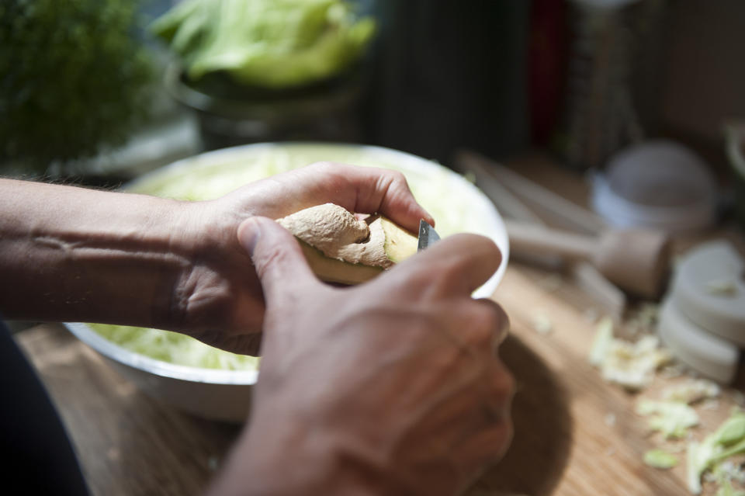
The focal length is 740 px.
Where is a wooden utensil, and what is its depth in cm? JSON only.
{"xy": [603, 252], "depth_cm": 60.5}
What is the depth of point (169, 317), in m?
0.453
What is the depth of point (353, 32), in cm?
71.2
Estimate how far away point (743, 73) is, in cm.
76.4
